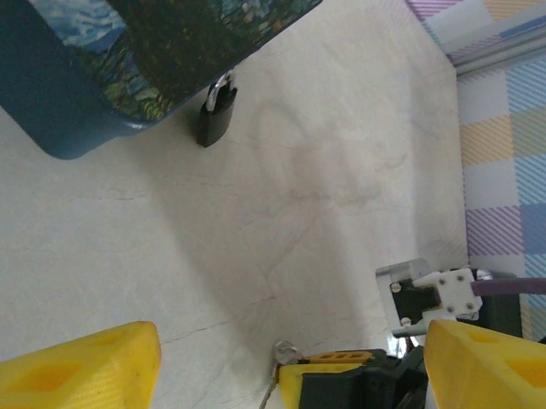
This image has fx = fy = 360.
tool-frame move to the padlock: Left by 42 millimeters, then up by 30 millimeters, then forward by 139 millimeters.
